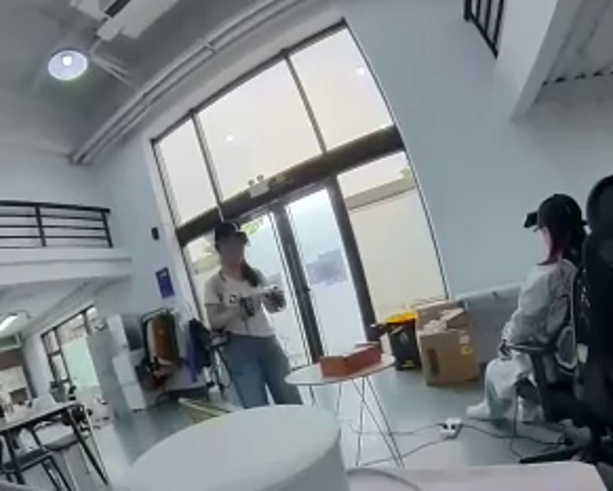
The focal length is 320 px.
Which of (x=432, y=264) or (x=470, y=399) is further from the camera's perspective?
(x=432, y=264)

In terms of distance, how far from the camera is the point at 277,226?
4510 mm

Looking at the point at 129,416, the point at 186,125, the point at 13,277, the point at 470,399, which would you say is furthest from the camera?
the point at 186,125

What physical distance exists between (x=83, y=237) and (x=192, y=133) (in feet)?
7.902

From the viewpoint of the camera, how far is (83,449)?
6.382ft

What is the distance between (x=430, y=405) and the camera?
236.1 cm

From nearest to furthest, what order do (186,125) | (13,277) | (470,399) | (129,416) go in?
(470,399) < (13,277) < (129,416) < (186,125)

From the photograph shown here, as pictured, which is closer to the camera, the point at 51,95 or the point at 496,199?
the point at 496,199

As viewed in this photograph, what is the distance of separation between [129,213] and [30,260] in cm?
179.1

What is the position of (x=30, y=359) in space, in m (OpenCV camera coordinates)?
(-5.277, 1.833, 4.375)

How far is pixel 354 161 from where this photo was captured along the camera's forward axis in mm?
4264

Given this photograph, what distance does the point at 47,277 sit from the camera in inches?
142.28

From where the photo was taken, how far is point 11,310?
383.3cm

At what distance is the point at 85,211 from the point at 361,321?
4.694 metres

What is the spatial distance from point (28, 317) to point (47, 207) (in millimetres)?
2203

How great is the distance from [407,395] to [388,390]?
233 mm

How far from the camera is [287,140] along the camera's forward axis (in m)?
4.526

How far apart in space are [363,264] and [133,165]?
3.907 m

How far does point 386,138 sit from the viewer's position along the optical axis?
416.4 centimetres

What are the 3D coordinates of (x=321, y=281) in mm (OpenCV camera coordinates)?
(202, 465, 4329)

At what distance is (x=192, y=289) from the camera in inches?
186.55

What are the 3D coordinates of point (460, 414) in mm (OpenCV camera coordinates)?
(1183, 1121, 2075)
